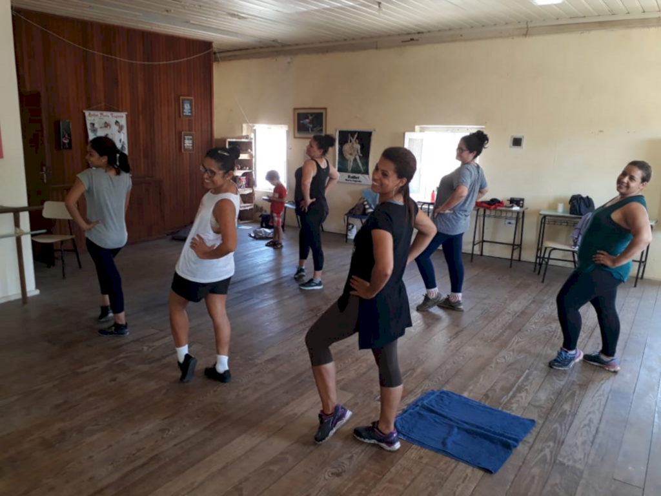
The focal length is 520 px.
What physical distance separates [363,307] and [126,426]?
1474mm

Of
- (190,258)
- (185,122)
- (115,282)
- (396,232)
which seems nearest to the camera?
(396,232)

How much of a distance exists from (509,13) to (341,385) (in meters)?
4.92

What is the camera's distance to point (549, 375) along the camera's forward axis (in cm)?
351

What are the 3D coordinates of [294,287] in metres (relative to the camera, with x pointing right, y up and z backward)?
(-0.38, -0.41, -5.41)

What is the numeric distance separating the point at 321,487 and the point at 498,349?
6.89 feet

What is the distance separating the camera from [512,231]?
700cm

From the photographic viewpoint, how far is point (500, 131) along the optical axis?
22.5 feet

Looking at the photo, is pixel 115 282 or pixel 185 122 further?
pixel 185 122

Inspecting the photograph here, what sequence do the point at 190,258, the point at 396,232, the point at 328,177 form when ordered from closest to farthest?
the point at 396,232 < the point at 190,258 < the point at 328,177

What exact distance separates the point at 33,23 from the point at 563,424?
22.3ft

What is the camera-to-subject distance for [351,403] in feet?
10.1

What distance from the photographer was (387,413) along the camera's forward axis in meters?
2.53

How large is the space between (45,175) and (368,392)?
520 centimetres

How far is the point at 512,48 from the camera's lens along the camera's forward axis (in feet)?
21.7

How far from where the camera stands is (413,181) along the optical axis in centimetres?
776

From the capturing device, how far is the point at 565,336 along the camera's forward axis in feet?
11.8

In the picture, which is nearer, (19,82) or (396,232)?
(396,232)

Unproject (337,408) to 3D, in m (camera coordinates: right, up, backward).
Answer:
(0.04, -0.84, -2.71)

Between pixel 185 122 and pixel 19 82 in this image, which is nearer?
pixel 19 82

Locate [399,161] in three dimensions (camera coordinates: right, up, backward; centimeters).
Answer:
(29, 37, -223)

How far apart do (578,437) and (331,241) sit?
5.49 meters

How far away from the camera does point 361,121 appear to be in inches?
316
